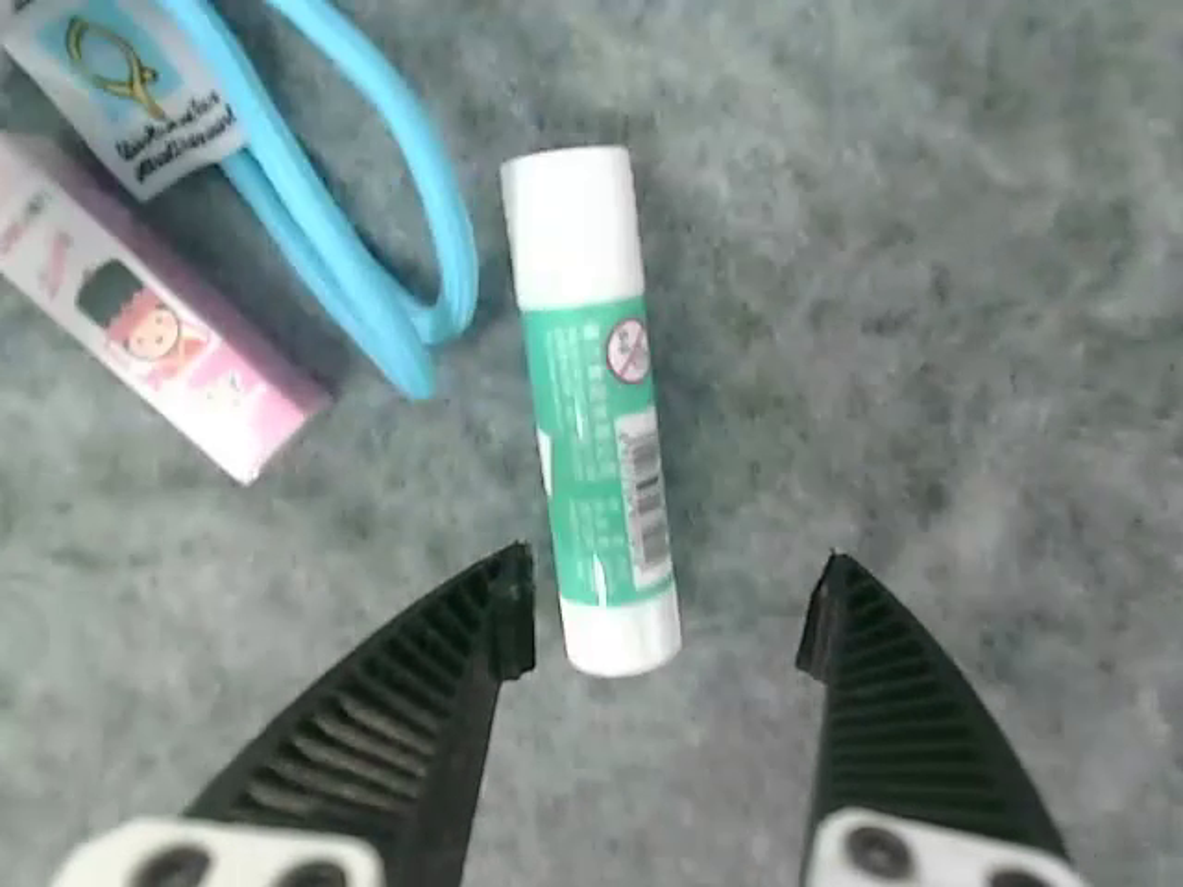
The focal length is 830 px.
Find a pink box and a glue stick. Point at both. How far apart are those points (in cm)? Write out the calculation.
Pink box: pixel (158, 340), depth ≈ 13.2 cm
Glue stick: pixel (596, 446), depth ≈ 13.4 cm
Difference in the image plane ≈ 7.1 cm
Depth difference = 13.4 − 13.2 = 0.2 cm
Total distance = √(difference in the image plane² + depth difference²) = √(7.1² + 0.2²) = 7.1 cm
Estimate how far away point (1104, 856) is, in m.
0.163
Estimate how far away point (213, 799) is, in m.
0.079
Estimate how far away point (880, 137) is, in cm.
13.9
